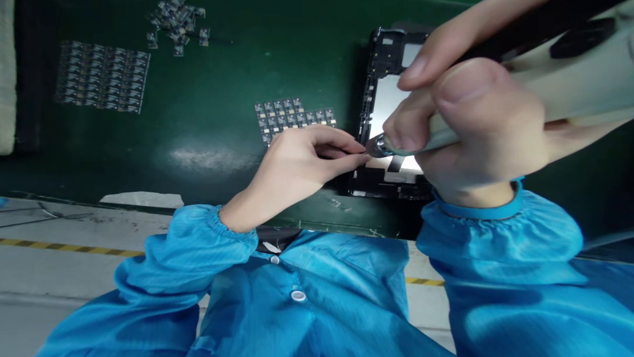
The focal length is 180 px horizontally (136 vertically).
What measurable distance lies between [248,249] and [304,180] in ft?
0.389

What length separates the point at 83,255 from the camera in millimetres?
793

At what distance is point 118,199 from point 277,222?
0.686ft

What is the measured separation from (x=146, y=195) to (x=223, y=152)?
126 mm

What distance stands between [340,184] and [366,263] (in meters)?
0.245

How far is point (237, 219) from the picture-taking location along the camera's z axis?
161 millimetres

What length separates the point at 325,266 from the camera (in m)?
0.339

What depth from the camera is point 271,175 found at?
0.164 meters

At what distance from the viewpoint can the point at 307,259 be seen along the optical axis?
0.341 m

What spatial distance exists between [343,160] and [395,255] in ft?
1.113

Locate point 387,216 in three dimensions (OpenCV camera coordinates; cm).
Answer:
(9.1, 6.7, 26.6)

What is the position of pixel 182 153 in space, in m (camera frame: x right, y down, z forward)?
(-0.169, -0.042, 0.207)

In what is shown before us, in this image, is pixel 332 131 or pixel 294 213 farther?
pixel 294 213

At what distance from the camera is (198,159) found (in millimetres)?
210

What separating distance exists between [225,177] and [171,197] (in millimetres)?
79

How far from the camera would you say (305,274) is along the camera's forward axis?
30.1 centimetres

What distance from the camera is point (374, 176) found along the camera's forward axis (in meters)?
0.232

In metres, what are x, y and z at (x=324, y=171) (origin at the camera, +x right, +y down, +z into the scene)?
(0.006, -0.008, 0.178)

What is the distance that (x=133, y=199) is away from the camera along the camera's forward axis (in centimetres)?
19.2
